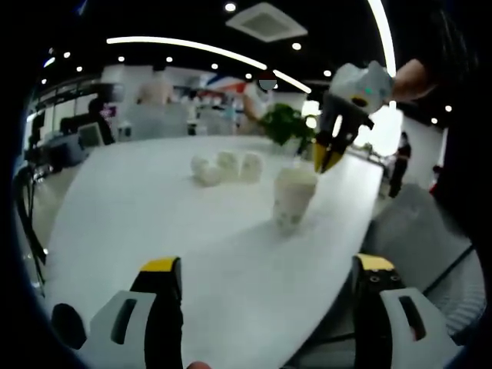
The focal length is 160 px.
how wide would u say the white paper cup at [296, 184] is That'd be about 6.1 cm.
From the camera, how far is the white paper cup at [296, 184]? It's about 24.1 cm away.
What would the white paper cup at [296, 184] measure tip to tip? Looks like 10.9 cm.
